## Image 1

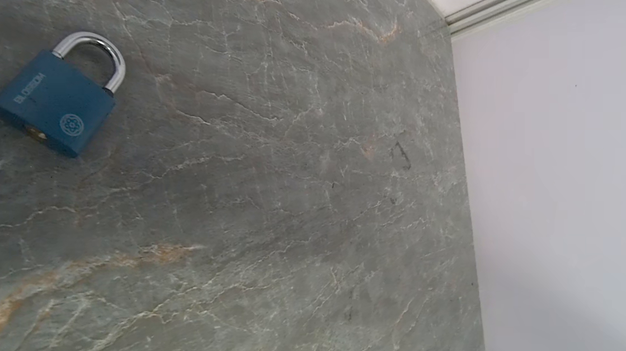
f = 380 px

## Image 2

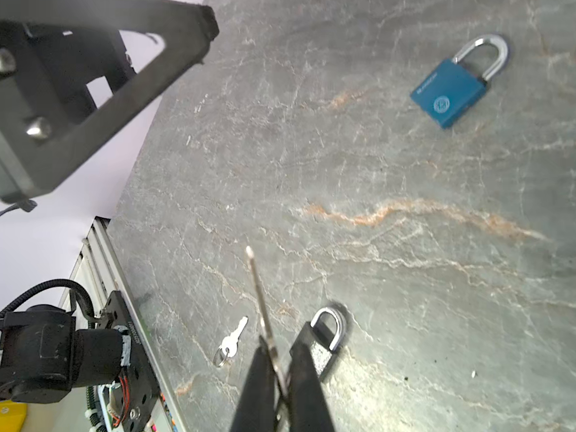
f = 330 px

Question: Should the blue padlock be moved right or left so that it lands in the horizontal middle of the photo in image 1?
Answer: right

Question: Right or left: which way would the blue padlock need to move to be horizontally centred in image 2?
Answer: left

